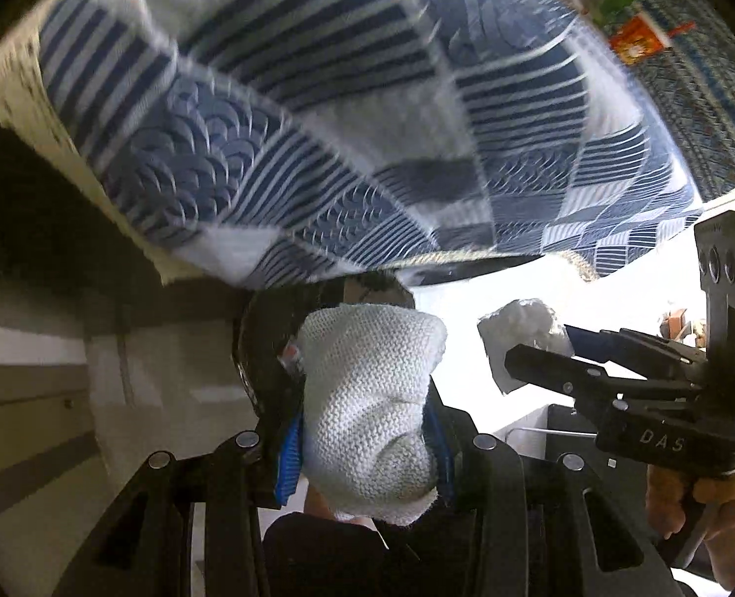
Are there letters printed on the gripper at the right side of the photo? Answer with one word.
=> Yes
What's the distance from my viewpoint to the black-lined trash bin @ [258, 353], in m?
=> It's 0.351 m away.
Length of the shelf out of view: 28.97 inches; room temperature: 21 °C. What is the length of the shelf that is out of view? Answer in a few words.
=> 28.97 inches
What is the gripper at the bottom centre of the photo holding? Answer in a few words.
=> A white knitted cloth item
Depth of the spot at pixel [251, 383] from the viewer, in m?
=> Maybe 0.320 m.
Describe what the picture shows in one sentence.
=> A gripper holds a bunched-up white knitted item beside a surface draped with a blue and white patterned cloth, while a second black gripper on the right holds a crumpled white object.
